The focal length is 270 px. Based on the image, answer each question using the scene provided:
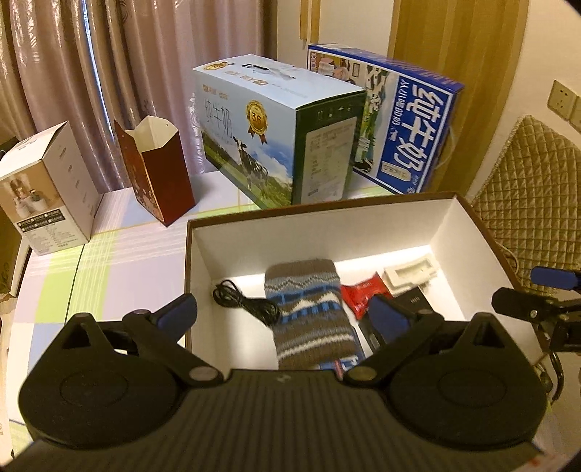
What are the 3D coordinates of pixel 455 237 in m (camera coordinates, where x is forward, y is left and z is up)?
(0.327, -0.242, -0.010)

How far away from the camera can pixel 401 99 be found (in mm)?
359

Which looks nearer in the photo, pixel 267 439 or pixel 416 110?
pixel 267 439

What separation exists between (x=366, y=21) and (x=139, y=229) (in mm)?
607

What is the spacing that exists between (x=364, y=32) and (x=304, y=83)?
1.022 feet

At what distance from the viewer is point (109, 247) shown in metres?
0.381

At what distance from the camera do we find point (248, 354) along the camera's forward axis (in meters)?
0.287

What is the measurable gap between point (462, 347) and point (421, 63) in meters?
0.571

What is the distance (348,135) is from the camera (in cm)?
34.1

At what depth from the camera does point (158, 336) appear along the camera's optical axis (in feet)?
0.247

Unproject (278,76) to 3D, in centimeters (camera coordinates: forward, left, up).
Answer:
(33.0, 0.8, 21.2)

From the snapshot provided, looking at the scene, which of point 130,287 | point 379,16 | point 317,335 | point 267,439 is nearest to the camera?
point 267,439

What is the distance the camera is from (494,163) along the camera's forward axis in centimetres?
65.7

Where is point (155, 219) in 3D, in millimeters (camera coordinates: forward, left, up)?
(426, 218, 19)

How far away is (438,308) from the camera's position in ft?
1.058

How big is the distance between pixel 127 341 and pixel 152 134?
1.354ft

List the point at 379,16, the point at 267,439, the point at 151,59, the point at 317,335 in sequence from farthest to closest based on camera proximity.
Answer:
the point at 151,59 > the point at 379,16 > the point at 317,335 > the point at 267,439

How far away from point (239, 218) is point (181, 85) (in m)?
1.057

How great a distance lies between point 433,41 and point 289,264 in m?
0.526

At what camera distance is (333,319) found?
26.9 cm

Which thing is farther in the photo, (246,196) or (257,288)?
(246,196)

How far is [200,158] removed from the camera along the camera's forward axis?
4.276 ft

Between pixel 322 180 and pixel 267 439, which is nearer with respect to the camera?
pixel 267 439
